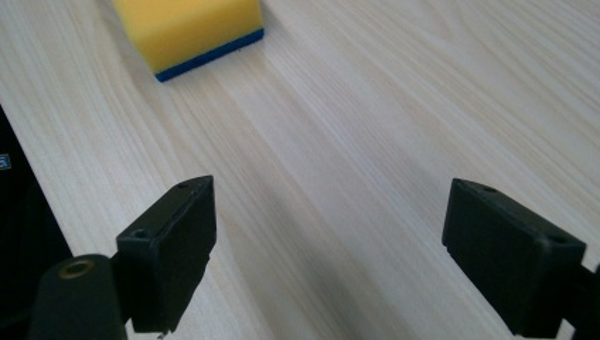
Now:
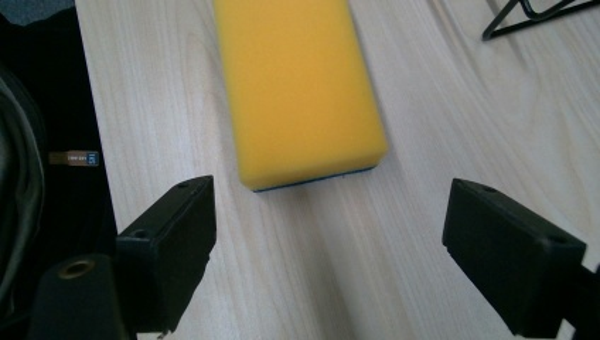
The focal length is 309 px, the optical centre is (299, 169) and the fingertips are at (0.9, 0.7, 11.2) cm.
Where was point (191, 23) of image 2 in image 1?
out of view
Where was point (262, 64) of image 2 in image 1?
out of view
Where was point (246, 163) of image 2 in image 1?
[133, 25]
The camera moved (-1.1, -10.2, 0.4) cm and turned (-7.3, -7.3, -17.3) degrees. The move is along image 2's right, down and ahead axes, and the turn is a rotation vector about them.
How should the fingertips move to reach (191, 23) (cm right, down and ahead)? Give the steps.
In image 1: out of view, so can't triangulate
Depth by eye ≈ 19.8 cm
Right of the camera ≈ -7.0 cm
Down from the camera ≈ -9.5 cm
From the fingertips = (right, down, depth) - fingertips = (-7.0, -9.5, 19.8) - (0.9, 0.7, 11.2) = (-7.9, -10.2, 8.6) cm
Would closing now pinch that exact spot? no
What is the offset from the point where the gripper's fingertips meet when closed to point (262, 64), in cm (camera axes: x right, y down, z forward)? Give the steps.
In image 1: out of view, so can't triangulate
Depth by eye ≈ 15.1 cm
Right of the camera = (x - centre x) × depth / focal length = (262 - 299) × 15.1 / 309 = -1.8 cm
Down from the camera = (y - centre y) × depth / focal length = (64 - 169) × 15.1 / 309 = -5.1 cm
From the fingertips = (right, down, depth) - fingertips = (-1.8, -5.1, 15.1) - (0.9, 0.7, 11.2) = (-2.7, -5.8, 3.9) cm
Would closing now pinch that exact spot? no
